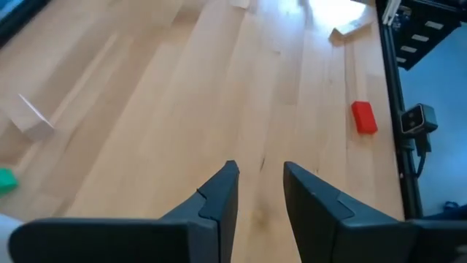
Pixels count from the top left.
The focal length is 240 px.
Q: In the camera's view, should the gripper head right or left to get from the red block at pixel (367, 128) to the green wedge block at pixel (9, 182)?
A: left
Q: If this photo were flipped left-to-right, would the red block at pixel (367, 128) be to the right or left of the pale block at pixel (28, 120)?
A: left
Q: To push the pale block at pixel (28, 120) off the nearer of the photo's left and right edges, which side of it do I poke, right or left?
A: right
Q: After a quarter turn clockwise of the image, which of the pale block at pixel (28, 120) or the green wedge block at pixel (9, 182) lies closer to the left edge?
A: the green wedge block
